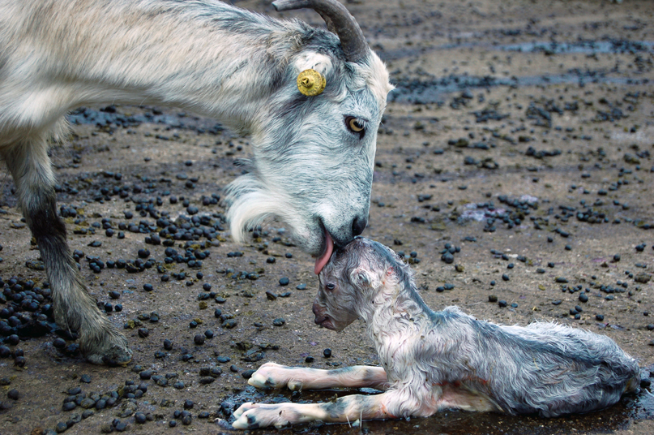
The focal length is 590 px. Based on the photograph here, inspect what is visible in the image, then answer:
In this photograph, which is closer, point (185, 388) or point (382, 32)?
point (185, 388)

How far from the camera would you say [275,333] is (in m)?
4.66

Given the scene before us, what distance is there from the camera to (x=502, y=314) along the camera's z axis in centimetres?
504

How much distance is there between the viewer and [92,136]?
8.52 m

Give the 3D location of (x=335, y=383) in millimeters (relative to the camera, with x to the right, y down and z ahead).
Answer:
(53, 1074, 3848)

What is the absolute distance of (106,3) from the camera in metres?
3.81

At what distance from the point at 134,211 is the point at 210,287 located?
2007 millimetres

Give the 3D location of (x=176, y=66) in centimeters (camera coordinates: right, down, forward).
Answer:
(-97, -97, 382)

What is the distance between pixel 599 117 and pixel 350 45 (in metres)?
9.04

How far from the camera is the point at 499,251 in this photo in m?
6.39

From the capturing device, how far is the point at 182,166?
8062mm

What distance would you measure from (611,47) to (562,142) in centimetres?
922

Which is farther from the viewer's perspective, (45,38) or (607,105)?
(607,105)

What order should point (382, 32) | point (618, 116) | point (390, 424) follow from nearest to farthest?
point (390, 424)
point (618, 116)
point (382, 32)

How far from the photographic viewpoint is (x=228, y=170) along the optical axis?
8125mm

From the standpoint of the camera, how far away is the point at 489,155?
942cm

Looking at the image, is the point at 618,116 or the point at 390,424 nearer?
the point at 390,424

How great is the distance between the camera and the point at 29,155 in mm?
4449

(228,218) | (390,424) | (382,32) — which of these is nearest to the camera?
(390,424)

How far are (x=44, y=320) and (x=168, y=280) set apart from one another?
112 centimetres

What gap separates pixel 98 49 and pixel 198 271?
94.8 inches

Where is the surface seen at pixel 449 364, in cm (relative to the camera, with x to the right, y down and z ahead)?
(75, 90, 363)

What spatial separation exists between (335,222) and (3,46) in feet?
7.61
